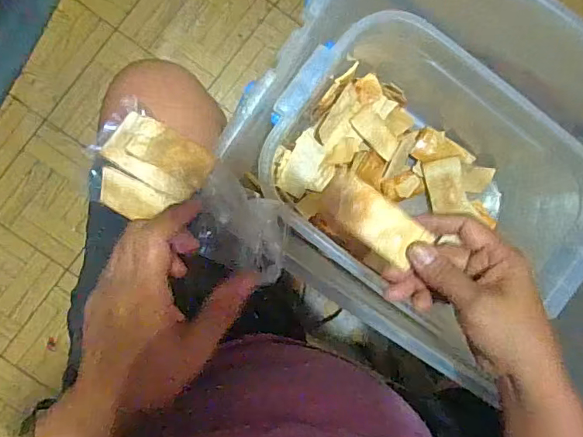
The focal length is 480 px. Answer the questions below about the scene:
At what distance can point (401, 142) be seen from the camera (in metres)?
0.62

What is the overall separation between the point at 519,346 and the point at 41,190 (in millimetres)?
898

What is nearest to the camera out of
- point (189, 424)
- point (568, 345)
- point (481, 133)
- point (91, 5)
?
point (189, 424)

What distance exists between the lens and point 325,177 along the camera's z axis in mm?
607

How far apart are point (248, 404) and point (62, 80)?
0.82 metres

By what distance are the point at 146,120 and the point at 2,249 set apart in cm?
69.2

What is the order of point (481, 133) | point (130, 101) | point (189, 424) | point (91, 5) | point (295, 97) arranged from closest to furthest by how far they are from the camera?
1. point (189, 424)
2. point (130, 101)
3. point (295, 97)
4. point (481, 133)
5. point (91, 5)

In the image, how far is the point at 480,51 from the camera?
51.9 centimetres

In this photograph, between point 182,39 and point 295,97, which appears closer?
point 295,97

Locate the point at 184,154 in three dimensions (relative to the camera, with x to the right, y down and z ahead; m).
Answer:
(-0.086, -0.052, 0.391)

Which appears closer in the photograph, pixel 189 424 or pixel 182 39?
pixel 189 424

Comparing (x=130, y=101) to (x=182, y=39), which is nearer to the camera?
(x=130, y=101)

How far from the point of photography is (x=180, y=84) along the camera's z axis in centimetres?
45.6

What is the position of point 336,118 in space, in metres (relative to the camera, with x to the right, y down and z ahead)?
(0.057, -0.126, 0.602)

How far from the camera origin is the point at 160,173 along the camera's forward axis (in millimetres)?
390

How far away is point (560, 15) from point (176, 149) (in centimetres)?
36.9

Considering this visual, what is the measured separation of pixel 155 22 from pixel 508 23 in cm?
66.9

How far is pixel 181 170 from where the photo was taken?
39.0 centimetres

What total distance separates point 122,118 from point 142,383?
0.23 metres

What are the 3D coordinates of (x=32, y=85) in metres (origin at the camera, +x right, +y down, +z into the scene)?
(-0.490, -0.252, 0.912)

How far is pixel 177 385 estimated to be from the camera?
29.2 centimetres

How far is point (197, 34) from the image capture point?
0.93m

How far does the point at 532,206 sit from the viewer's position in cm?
68.3
